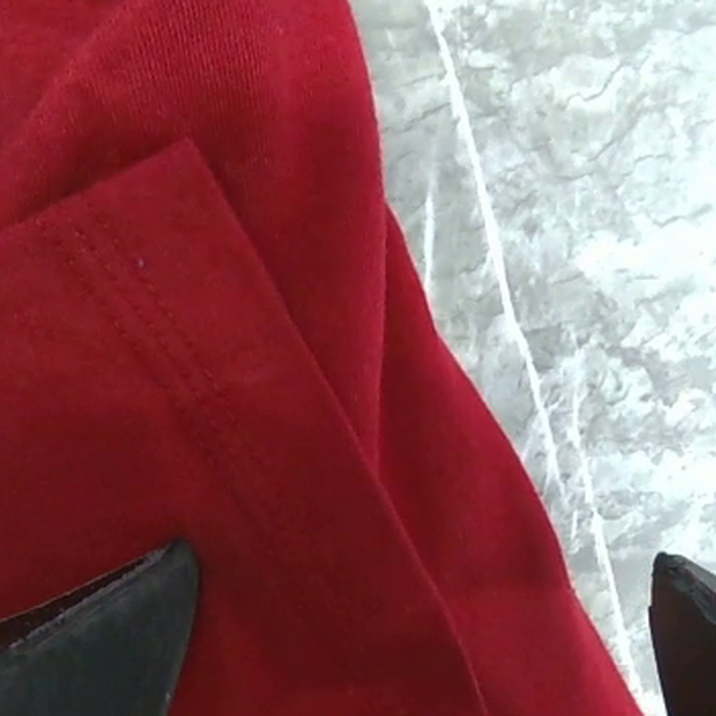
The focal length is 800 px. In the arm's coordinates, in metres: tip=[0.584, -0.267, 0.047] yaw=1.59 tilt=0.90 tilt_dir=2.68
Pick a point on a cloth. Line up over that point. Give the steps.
Cloth: at (311, 488)
Going straight down, the gripper lands at: (393, 556)
Offset right in the image ≈ -0.016 m
Offset up in the image ≈ 0.014 m
Image right, in the arm's axes = (cos(yaw), sin(yaw)) = (cos(1.59), sin(1.59)) = (-0.019, 1.000)
Image up, in the arm's axes = (-sin(yaw), cos(yaw)) = (-1.000, -0.019)
Move = offset right × image right + offset up × image up = -0.016 × (-0.019, 1.000) + 0.014 × (-1.000, -0.019) = (-0.014, -0.016) m
Goal = tip + move = (0.584, -0.267) + (-0.014, -0.016) = (0.570, -0.283) m
Length of the move = √((-0.014)² + (-0.016)²) = 0.021 m
Lined up before moving (within 0.02 m)? 0.021 ≥ 0.02, so no
